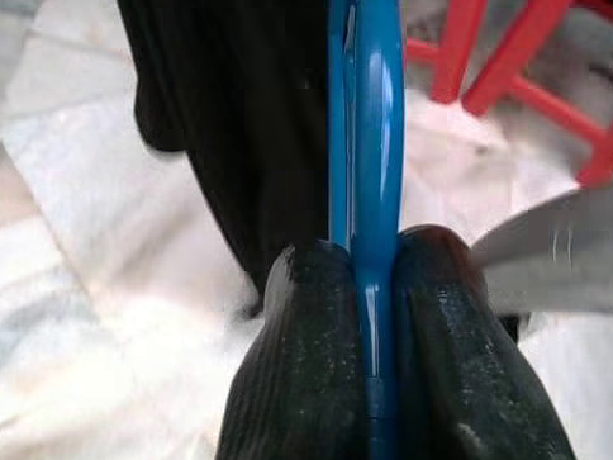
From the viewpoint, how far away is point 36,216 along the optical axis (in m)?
0.950

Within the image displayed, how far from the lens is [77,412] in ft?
2.675

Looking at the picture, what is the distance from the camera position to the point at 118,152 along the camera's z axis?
1006 millimetres

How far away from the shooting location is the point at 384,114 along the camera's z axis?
84 millimetres

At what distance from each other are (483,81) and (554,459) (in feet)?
3.454

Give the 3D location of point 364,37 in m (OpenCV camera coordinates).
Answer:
(0.010, -0.032, 0.086)

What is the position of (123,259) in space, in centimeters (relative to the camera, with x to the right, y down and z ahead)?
(-32.0, 5.1, 91.9)

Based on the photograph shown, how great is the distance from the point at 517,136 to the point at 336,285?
1101 mm

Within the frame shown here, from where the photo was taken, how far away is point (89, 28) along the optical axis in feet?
3.712

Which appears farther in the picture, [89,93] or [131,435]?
[89,93]

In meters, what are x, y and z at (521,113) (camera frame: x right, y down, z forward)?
(0.462, -0.251, 1.089)

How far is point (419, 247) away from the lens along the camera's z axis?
80 mm

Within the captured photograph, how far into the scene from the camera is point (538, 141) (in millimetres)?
1060

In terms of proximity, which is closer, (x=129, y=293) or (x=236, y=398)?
(x=236, y=398)

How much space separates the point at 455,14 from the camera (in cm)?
89.2

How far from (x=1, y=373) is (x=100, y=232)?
10.65 inches

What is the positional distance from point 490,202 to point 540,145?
18.7 cm

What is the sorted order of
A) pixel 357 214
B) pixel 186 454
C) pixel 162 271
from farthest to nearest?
pixel 162 271 > pixel 186 454 > pixel 357 214

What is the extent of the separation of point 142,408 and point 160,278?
21.5 cm

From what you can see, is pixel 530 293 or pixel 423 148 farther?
pixel 423 148

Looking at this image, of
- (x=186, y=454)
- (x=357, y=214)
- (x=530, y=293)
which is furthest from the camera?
(x=186, y=454)

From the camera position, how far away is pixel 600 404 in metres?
0.865

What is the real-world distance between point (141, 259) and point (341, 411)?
0.912 m
